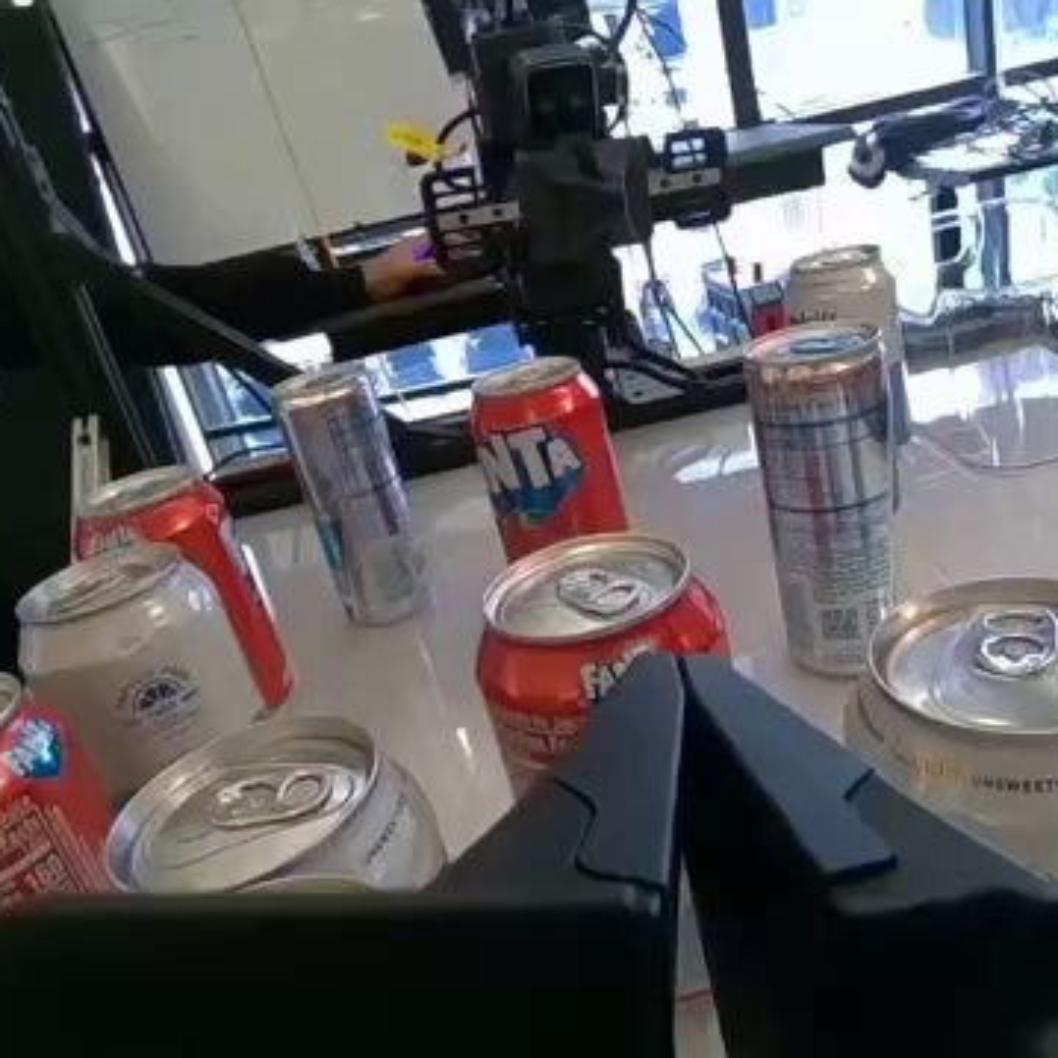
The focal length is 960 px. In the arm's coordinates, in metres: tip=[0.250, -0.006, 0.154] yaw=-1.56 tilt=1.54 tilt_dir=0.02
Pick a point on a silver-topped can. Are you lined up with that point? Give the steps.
Silver-topped can: pixel (1027, 717)
Spot straight below the gripper: below the image
Gap right in the image ≈ 0.054 m
Gap up in the image ≈ 0.045 m
Image right, in the arm's axes = (cos(yaw), sin(yaw)) = (cos(-1.56), sin(-1.56)) = (0.011, -1.000)
Image up, in the arm's axes = (-sin(yaw), cos(yaw)) = (1.000, 0.011)
Move = gap right × image right + gap up × image up = 0.054 × (0.011, -1.000) + 0.045 × (1.000, 0.011) = (0.046, -0.054) m
Goal = tip + move = (0.250, -0.006) + (0.046, -0.054) = (0.296, -0.060) m
Distance to move = √(0.046² + (-0.054)²) = 0.071 m
Lined up (within 0.02 m)? 0.071 ≥ 0.02, so no
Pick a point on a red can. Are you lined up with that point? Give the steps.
Red can: pixel (540, 434)
Spot straight below the gripper: below the image
Gap right in the image ≈ -0.051 m
Gap up in the image ≈ 0.334 m
Image right, in the arm's axes = (cos(yaw), sin(yaw)) = (cos(-1.56), sin(-1.56)) = (0.011, -1.000)
Image up, in the arm's axes = (-sin(yaw), cos(yaw)) = (1.000, 0.011)
Move = gap right × image right + gap up × image up = -0.051 × (0.011, -1.000) + 0.334 × (1.000, 0.011) = (0.333, 0.055) m
Goal = tip + move = (0.250, -0.006) + (0.333, 0.055) = (0.583, 0.049) m
Distance to move = √(0.333² + 0.055²) = 0.338 m
Lined up (within 0.02 m)? 0.338 ≥ 0.02, so no
